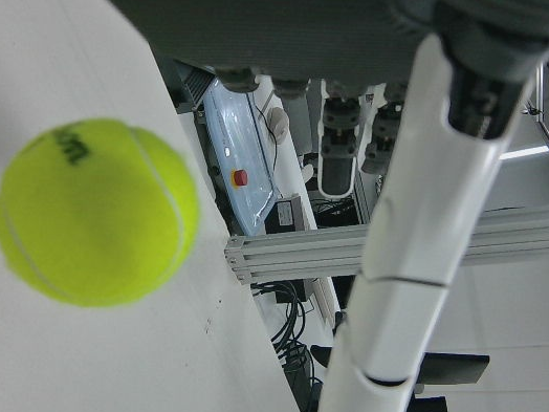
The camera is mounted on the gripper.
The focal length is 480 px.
**Question:** Which of these two is further from the camera: the surface at (x=115, y=383), the surface at (x=393, y=199)?
**Answer:** The surface at (x=115, y=383).

**Question:** Tell me which of the surface at (x=1, y=334) and the surface at (x=92, y=355) sits nearer to the lens.
**Answer:** The surface at (x=1, y=334).

**Question:** Any idea how far the surface at (x=92, y=355) is from the surface at (x=115, y=383)?
**Answer:** 4.0 centimeters.

**Question:** distance camera the surface at (x=229, y=356)
**Answer:** 64.6 centimeters.

**Question:** Distance of the surface at (x=251, y=103) from the lens?
**Answer:** 98.3 centimeters.

**Question:** The surface at (x=23, y=6) — depth?
**Answer:** 37.5 centimeters.

